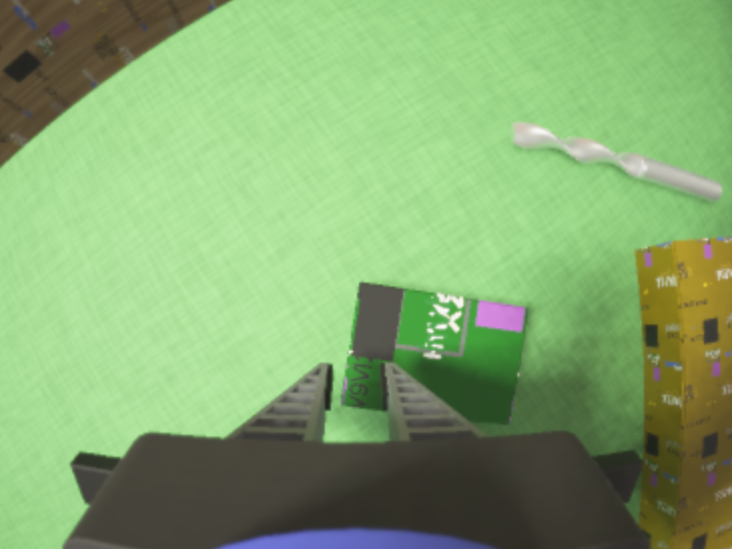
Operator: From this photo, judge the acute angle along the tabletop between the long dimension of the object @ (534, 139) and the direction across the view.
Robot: 9 degrees
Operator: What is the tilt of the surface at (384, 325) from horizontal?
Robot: 0 degrees
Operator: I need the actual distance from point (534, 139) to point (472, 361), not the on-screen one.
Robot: 0.101 meters
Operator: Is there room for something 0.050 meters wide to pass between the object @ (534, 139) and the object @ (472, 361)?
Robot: Yes
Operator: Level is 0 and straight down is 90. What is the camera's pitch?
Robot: 84 degrees
